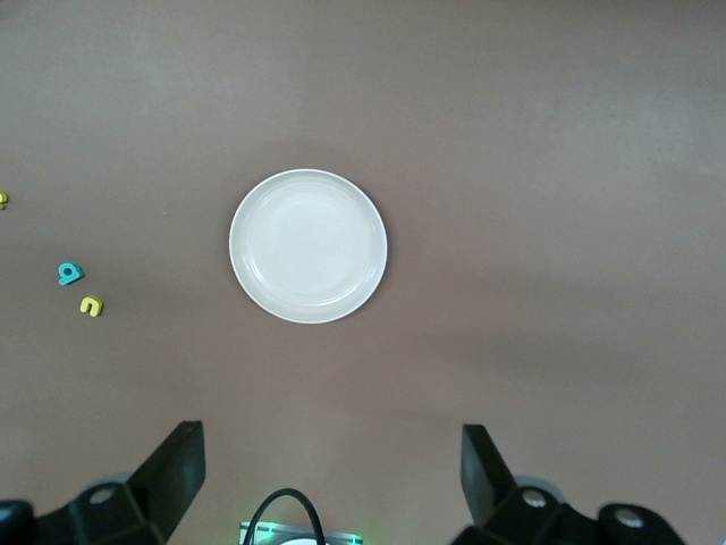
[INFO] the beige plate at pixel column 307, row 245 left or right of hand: left
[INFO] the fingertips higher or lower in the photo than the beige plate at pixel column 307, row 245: lower
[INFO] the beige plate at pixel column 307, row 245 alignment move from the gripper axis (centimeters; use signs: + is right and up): -6, 5
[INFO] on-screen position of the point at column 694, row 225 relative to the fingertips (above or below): above
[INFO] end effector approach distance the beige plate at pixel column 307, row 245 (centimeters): 42
